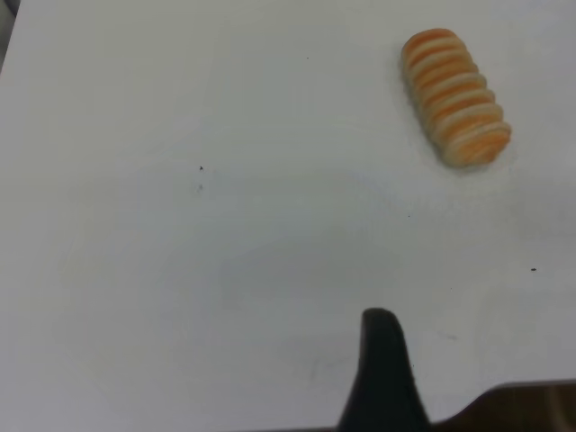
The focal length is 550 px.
[request] camera to point <483, 247> distance pls
a) 0.805 meters
b) 0.465 meters
[reply] b)
[request] How far does point <379, 79> sit from point <193, 75>?
a) 0.187 meters
b) 0.376 meters
c) 1.519 meters
d) 0.755 meters
[reply] a)
[request] For this image, determine the depth of point <458, 299>.
a) 0.622 meters
b) 0.871 meters
c) 0.444 meters
d) 1.220 meters
[reply] c)
